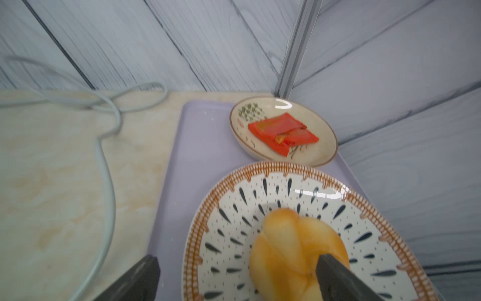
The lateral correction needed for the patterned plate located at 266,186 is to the right.
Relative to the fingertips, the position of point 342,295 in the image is lower.
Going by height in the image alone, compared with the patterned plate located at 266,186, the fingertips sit lower.
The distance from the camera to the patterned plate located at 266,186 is 19.6 cm.
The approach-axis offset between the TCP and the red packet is 19.0 cm.
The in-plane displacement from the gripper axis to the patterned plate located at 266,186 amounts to 3.2 cm right and 2.8 cm down.
